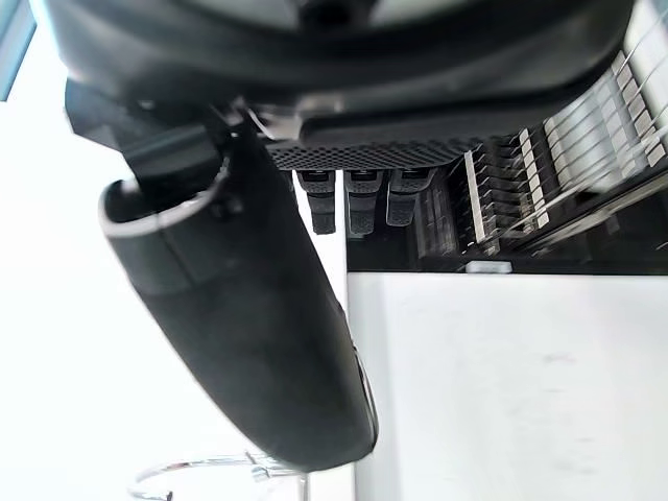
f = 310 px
Find the distance between point 553,233 and the camera. (in inches) No need to be exact.
18 in
Compute the depth of point 495,470 in camera coordinates. (in inches) No need to be exact.
14 in
How far into the scene is point 530,290, counting from the camera? (in inches) No need to be exact.
18 in
What's the straight distance from point 464,293 over to point 530,290? (in inches) No need to be exact.
4 in
the depth at point 410,443? (in inches) No need to be exact.
14 in
